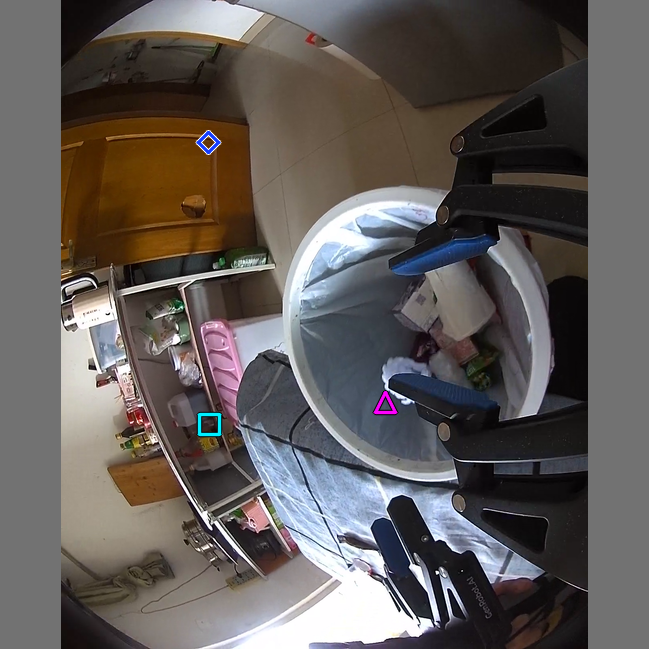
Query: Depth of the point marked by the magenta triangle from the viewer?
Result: approximately 10.7 inches
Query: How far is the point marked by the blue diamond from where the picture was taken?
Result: approximately 35.0 inches
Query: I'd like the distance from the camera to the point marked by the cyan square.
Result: approximately 45.4 inches
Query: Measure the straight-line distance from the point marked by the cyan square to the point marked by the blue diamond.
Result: approximately 58.4 inches
